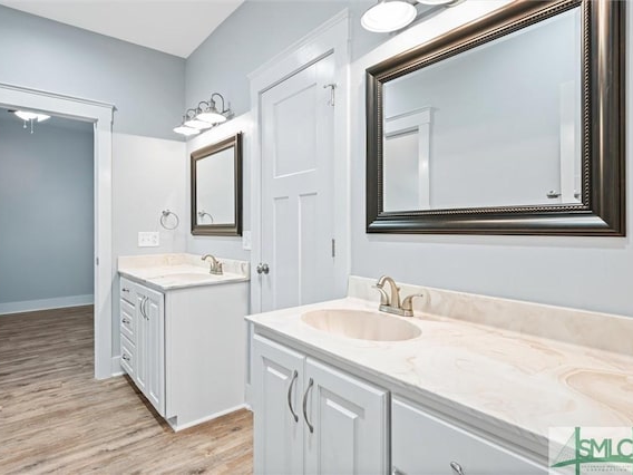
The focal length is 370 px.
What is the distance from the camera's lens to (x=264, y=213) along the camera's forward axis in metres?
2.34

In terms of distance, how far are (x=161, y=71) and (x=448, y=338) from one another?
129 inches

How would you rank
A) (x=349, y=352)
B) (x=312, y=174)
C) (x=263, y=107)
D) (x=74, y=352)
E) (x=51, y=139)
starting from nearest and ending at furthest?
(x=349, y=352) → (x=312, y=174) → (x=263, y=107) → (x=74, y=352) → (x=51, y=139)

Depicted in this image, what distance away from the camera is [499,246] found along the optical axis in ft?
4.06

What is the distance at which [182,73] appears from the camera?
3356mm

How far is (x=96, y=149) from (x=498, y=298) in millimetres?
3041

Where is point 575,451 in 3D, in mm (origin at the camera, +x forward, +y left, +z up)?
(595, -406, -335)

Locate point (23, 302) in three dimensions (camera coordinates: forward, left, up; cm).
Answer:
(504, 406, -90)

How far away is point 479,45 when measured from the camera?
4.24ft

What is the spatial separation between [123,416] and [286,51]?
7.97 ft

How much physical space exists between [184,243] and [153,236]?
0.27 metres

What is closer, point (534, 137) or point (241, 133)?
point (534, 137)

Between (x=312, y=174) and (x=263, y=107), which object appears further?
(x=263, y=107)

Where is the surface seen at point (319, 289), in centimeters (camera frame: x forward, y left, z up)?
(195, -1, -27)

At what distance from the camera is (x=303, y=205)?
6.71 feet

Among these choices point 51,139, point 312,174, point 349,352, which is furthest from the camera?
point 51,139

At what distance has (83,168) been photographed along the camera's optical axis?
549 centimetres

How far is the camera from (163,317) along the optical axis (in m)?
2.14

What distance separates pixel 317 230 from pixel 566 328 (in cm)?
117

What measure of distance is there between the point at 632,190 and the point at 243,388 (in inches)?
88.2

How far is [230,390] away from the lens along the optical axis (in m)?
2.37

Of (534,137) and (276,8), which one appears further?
(276,8)

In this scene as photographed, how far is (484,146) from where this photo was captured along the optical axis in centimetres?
130
